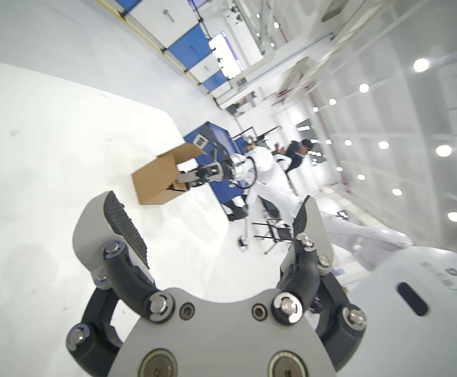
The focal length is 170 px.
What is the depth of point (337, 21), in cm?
323.4
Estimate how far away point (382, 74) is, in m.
3.14
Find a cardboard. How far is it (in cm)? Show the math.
Position in the image: (156, 185)
Opposite edges: (160, 155), (180, 194)
Span in pixels = √((180 − 160)² + (194 − 155)²) = 44 px
Real span ≈ 10.4 cm
Depth = focal length × real span / span in pixels = 170 × 10.4 / 44 = 40.2 cm
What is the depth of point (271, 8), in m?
4.39
